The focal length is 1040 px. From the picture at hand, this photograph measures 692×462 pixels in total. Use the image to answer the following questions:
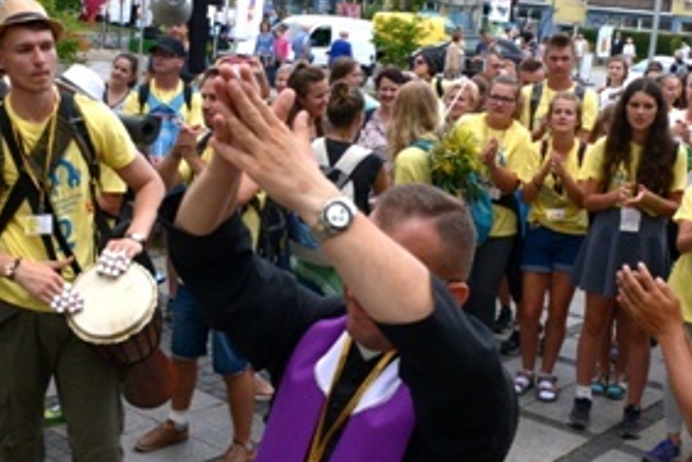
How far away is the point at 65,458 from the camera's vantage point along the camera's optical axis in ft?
17.8

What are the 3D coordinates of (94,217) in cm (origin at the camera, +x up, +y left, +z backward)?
(6, 102, -417)

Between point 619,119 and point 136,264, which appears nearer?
point 136,264

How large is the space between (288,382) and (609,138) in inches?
181

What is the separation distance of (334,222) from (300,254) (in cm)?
370

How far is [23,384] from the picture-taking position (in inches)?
154

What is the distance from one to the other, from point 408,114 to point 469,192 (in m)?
0.70

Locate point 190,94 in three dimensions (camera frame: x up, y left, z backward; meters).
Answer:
(1.01, 1.16, -7.66)

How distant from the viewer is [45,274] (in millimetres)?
3711

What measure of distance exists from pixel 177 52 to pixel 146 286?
4.14 metres

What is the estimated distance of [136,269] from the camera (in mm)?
3869

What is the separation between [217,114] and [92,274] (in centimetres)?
209

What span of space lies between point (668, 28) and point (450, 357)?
7574 cm

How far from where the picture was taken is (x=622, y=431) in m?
6.55

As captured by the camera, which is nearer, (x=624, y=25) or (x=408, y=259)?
(x=408, y=259)

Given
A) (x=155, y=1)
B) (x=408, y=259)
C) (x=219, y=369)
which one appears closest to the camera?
(x=408, y=259)

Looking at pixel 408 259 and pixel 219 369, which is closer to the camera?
pixel 408 259

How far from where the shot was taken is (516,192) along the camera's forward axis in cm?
685

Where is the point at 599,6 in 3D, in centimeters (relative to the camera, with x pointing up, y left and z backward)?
(1668, -1874, -7762)

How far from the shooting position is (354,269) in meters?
1.73

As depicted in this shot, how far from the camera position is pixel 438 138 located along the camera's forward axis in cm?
658

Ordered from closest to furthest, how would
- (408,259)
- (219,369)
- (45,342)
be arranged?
1. (408,259)
2. (45,342)
3. (219,369)

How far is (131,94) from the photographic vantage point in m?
7.82
